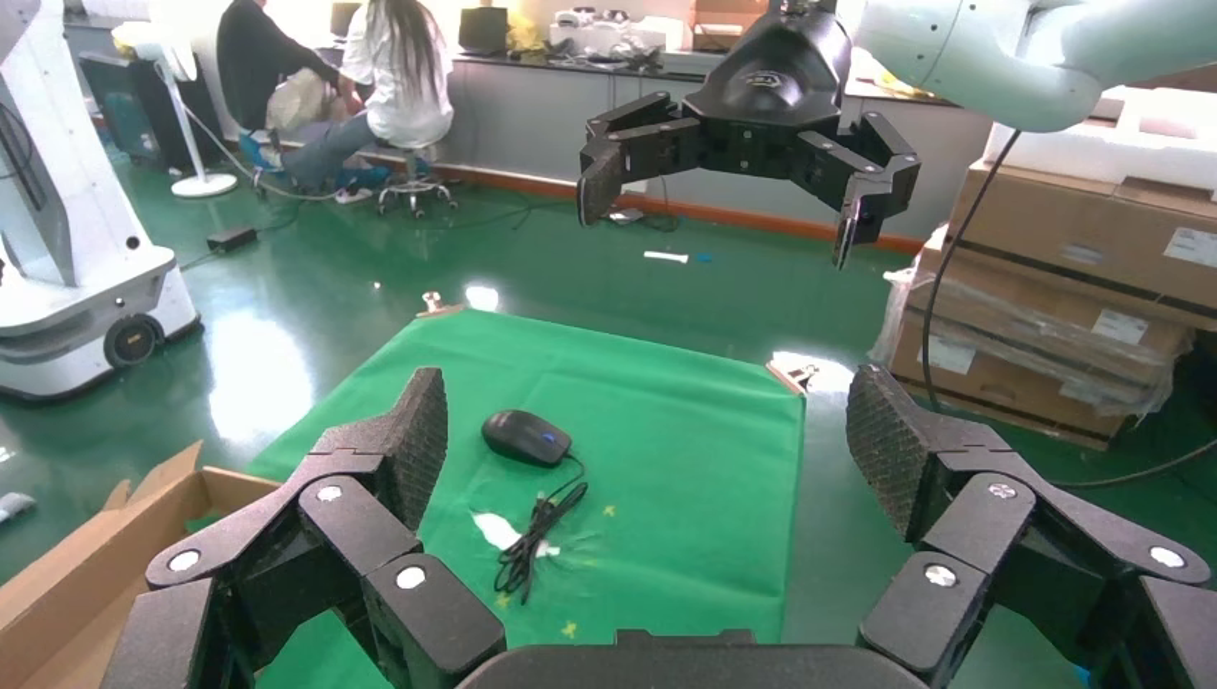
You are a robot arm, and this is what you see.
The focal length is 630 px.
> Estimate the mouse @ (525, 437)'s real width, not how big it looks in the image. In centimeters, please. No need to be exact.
It's about 5 centimeters across.
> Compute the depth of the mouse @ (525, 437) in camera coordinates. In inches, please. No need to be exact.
Somewhere near 27 inches.
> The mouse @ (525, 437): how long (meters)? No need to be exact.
Roughly 0.10 meters.
